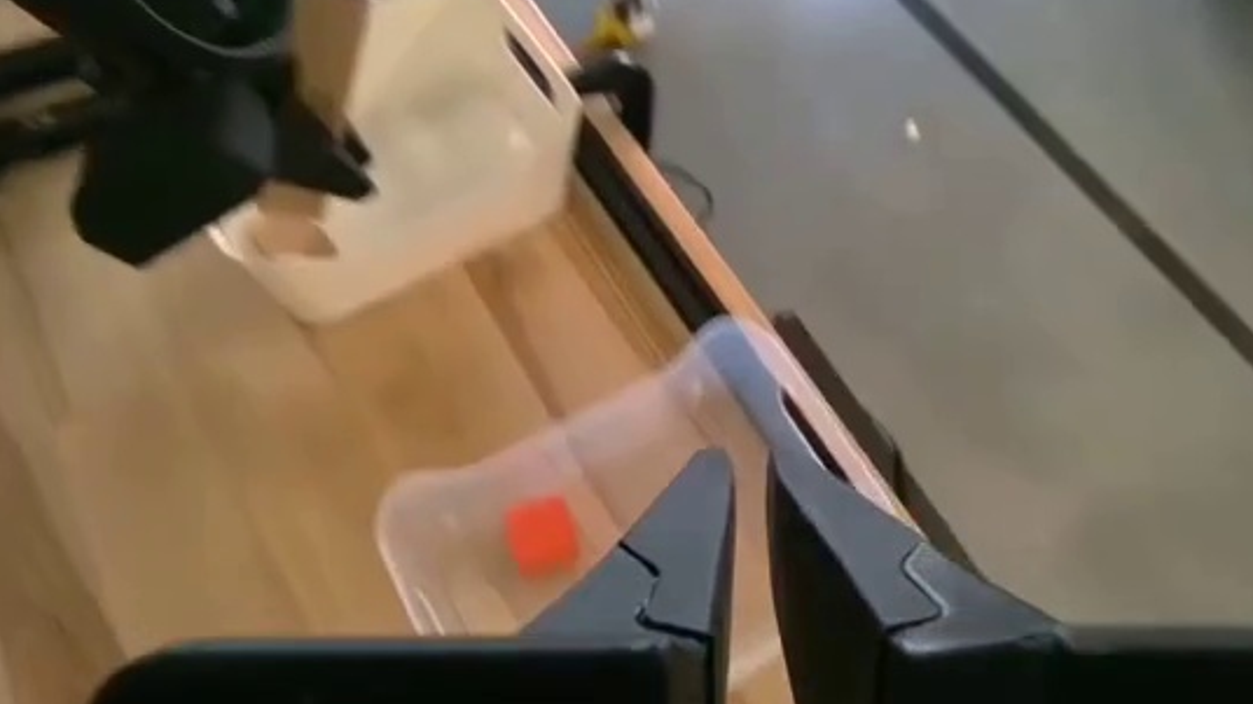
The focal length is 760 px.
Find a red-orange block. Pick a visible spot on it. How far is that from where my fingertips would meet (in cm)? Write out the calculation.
Where the fingertips would meet: at (757, 479), depth ≈ 10.9 cm
Red-orange block: at (541, 522), depth ≈ 39.3 cm
Forward = object depth - fingertip depth = 39.3 - 10.9 = 28.4 cm
Right of the fingertips ≈ -8.4 cm
Down from the fingertips ≈ 7.1 cm
Straight-line distance = √(forward² + right² + down²) = √(28.4² + (-8.4)² + 7.1²) = 30.5 cm
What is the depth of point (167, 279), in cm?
43.0
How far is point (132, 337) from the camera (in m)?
0.41
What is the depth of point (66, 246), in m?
0.43
